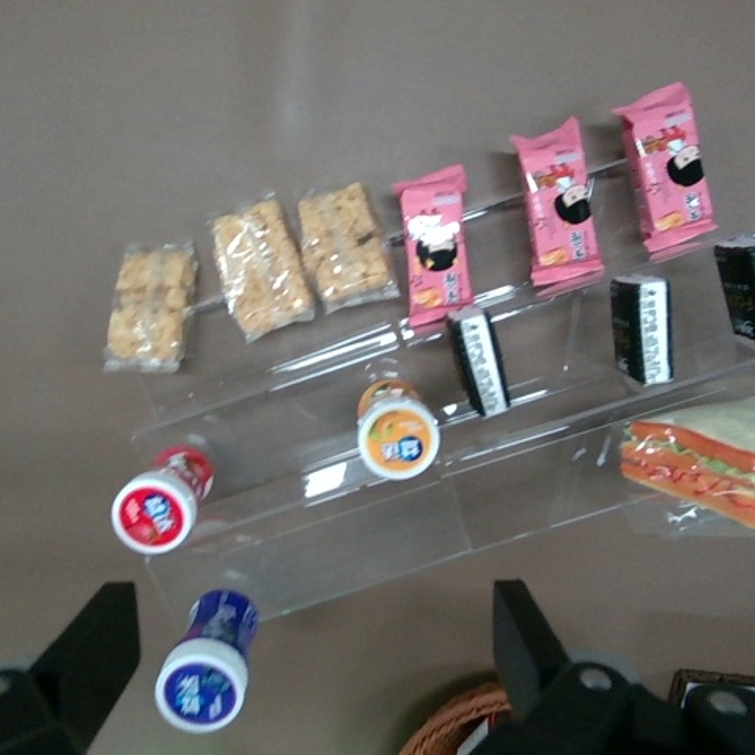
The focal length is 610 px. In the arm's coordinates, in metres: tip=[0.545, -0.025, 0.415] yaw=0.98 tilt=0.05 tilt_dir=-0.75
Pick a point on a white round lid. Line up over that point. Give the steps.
White round lid: pixel (200, 688)
Spot straight below the gripper: (354, 356)
Gap right in the picture ≈ -0.094 m
Gap up in the picture ≈ -0.172 m
Picture right, in the arm's axes = (cos(yaw), sin(yaw)) = (cos(0.98), sin(0.98)) = (0.557, 0.830)
Picture up, in the arm's axes = (-sin(yaw), cos(yaw)) = (-0.830, 0.557)
Move = gap right · picture right + gap up · picture up = -0.094 · (0.557, 0.830) + (-0.172) · (-0.830, 0.557) = (0.090, -0.174) m
New position = tip + move = (0.545, -0.025) + (0.090, -0.174) = (0.635, -0.199) m
Length of the move = √(0.090² + (-0.174)²) = 0.196 m
Lined up already (within 0.02 m)? 0.196 ≥ 0.02, so no
